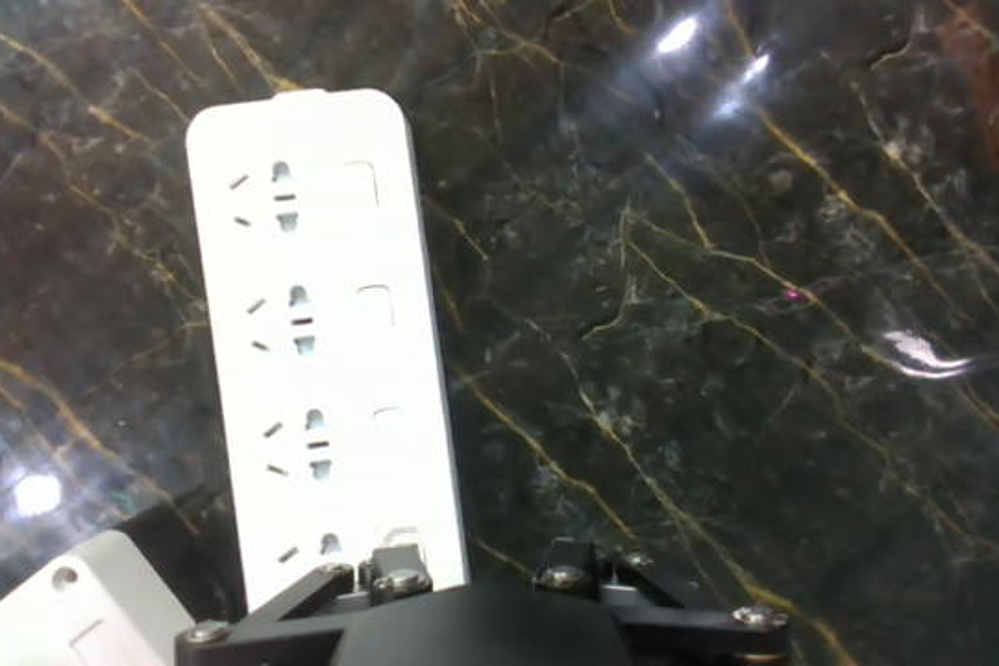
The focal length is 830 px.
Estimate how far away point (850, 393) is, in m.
0.306
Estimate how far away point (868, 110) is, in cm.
30.6
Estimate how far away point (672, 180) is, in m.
0.305
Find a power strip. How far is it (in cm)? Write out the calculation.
Location: (300, 158)
Edges: (217, 360), (433, 331)
Size in pixels = sqrt((433 - 217)^2 + (360 - 331)^2) = 218 px
Actual size ≈ 7.2 cm
Depth = focal length * actual size / size in pixels = 830 * 7.2 / 218 = 27.4 cm
